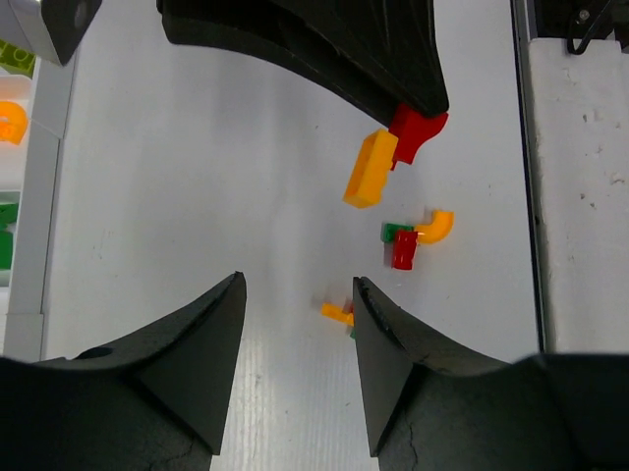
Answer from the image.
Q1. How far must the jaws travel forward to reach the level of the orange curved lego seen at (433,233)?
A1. 132 mm

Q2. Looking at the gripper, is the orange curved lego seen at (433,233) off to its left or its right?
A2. right

